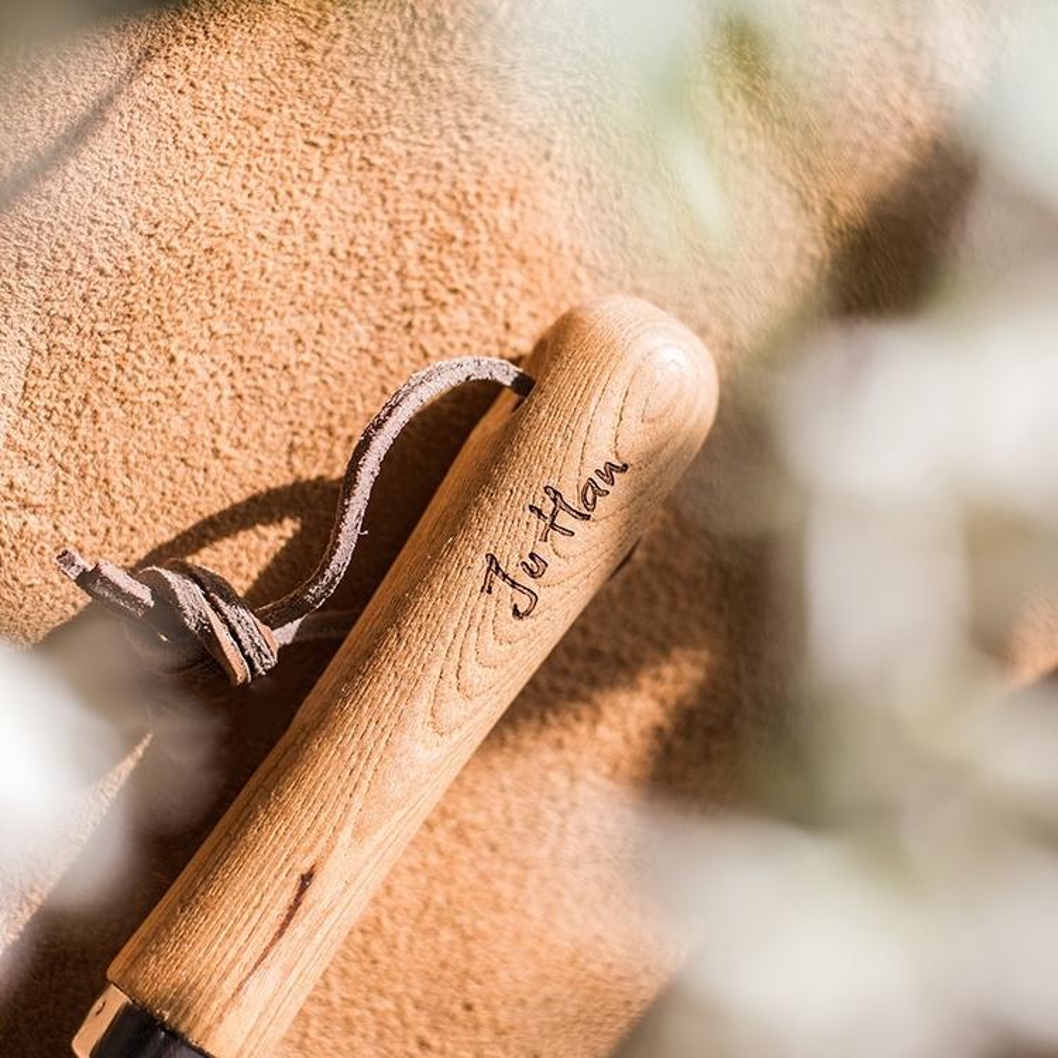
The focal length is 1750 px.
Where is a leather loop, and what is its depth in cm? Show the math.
Position in the image: (217, 611)
Opposite edges: (141, 653), (518, 370)
Size in pixels = √((518 − 141)² + (653 − 370)²) = 471 px
Actual size ≈ 7.3 cm
Distance from the camera = focal length × actual size / size in pixels = 1750 × 7.3 / 471 = 27.1 cm
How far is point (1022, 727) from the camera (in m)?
0.314
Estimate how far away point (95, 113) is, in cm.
29.5
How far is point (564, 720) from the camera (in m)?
0.301
